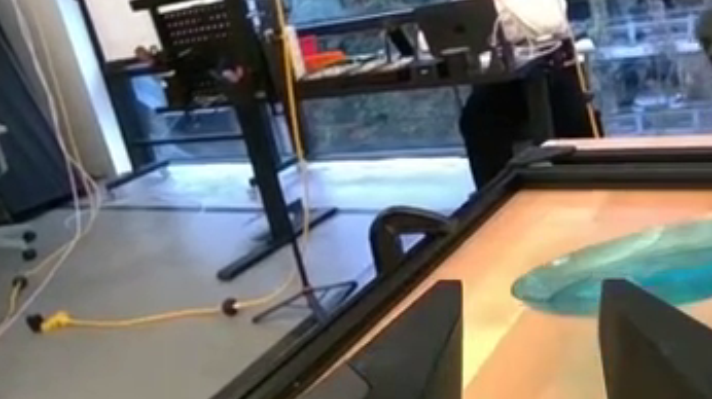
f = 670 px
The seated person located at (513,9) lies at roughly 215.1 cm from the camera.
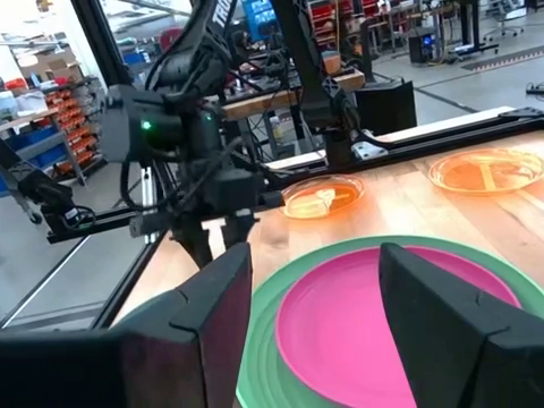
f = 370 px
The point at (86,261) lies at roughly 279.1 cm from the camera.
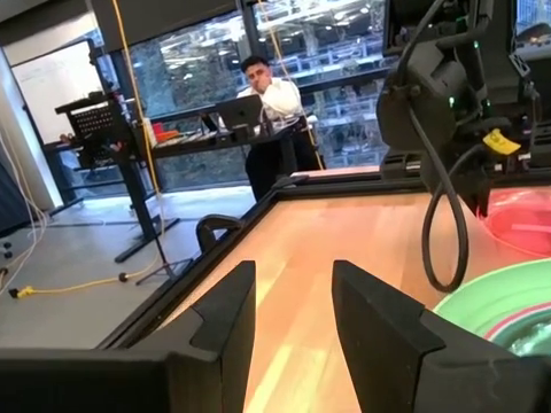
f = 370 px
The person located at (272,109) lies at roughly 219.1 cm from the camera.
